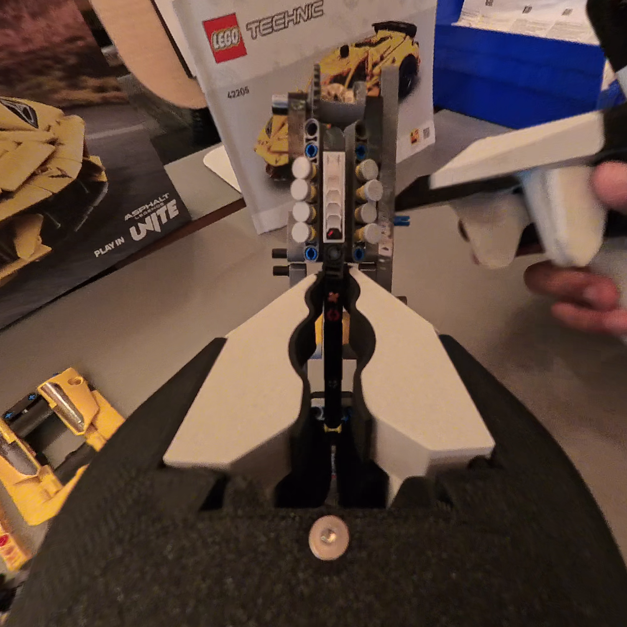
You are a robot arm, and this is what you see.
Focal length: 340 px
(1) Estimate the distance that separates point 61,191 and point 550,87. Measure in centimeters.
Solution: ~51.2 centimeters
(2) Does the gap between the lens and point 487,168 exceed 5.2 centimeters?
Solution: Yes
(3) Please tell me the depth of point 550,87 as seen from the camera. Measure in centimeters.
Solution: ~35.9 centimeters
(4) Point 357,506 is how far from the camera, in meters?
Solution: ~0.183 meters
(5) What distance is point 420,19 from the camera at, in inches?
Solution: ~13.1 inches
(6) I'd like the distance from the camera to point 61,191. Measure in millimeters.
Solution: ~301 millimeters
